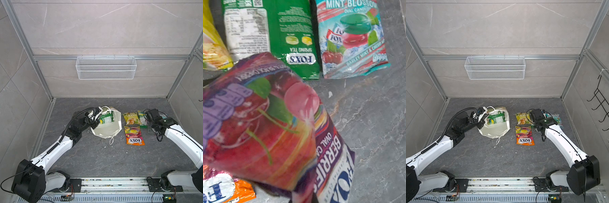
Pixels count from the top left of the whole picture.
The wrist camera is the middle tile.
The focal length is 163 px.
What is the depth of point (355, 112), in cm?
28.2
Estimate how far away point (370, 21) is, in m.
0.263
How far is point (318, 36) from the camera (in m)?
0.264
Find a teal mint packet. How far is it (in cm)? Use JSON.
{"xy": [349, 28], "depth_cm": 25.7}
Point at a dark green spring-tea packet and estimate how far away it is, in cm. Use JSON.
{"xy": [266, 18], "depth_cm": 22.3}
